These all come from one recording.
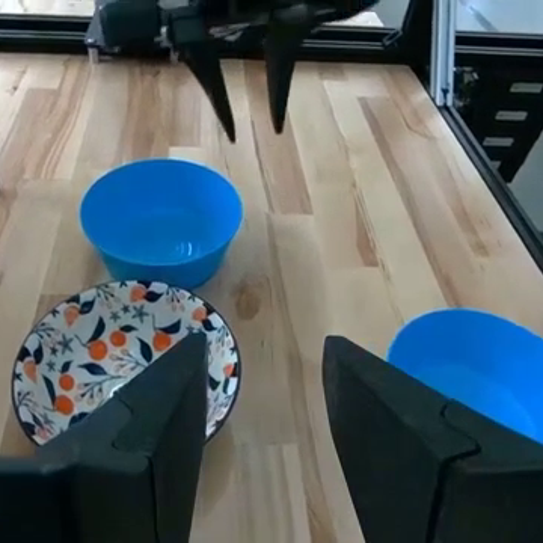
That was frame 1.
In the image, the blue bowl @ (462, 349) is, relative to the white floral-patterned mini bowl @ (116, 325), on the right.
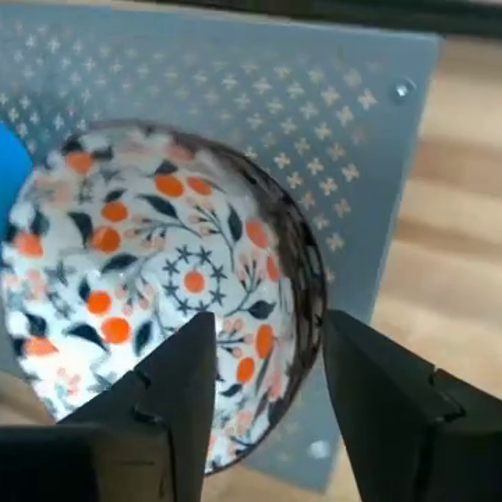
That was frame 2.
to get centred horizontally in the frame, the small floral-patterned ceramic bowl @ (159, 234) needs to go right.
